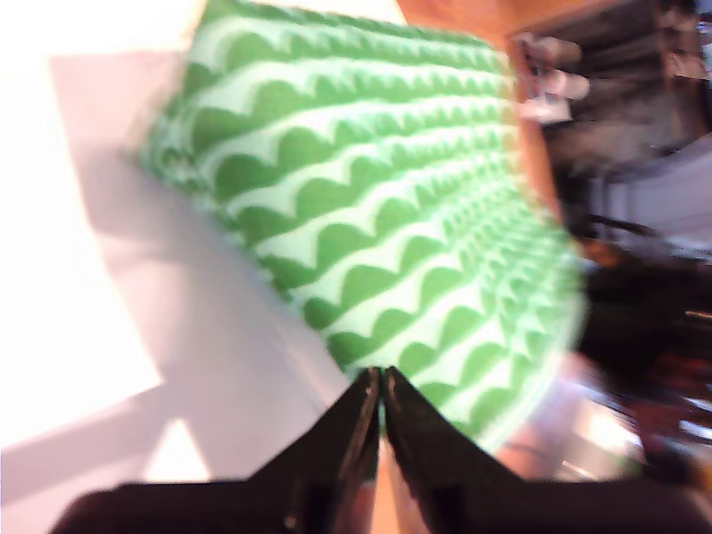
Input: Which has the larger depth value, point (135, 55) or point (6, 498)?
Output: Point (135, 55).
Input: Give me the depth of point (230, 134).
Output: 131 millimeters.
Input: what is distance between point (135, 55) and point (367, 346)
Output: 123 millimeters.
